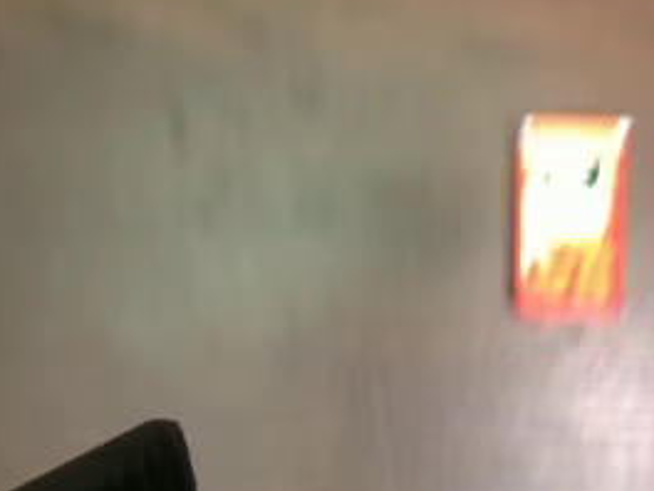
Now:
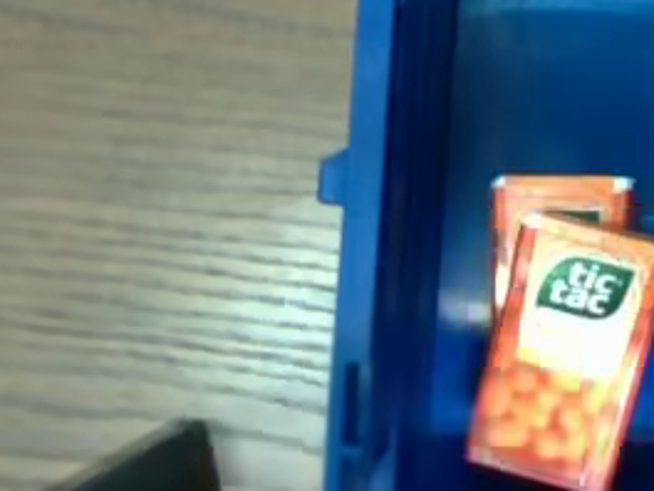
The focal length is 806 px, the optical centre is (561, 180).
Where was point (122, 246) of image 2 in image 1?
out of view
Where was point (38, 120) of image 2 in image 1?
out of view
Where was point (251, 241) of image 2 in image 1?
out of view
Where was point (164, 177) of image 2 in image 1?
out of view
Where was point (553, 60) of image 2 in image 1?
out of view
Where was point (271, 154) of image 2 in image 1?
out of view
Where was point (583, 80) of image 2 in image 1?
out of view
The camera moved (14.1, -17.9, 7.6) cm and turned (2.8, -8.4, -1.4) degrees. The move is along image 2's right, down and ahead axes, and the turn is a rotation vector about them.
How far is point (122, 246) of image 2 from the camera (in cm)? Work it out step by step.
Match in image 1: out of view, so can't triangulate
Depth ≈ 22.8 cm
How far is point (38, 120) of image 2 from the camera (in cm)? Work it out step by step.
Match in image 1: out of view, so can't triangulate
Depth ≈ 23.0 cm
